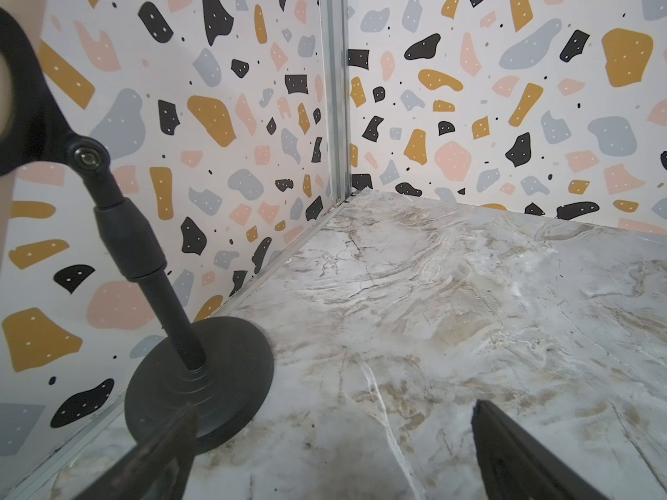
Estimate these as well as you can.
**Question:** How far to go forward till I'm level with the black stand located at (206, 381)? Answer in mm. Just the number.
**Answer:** 93

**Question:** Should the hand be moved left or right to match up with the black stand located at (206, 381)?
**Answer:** left

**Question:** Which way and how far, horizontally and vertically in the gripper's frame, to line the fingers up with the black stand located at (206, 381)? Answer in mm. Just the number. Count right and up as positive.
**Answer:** -99, -90

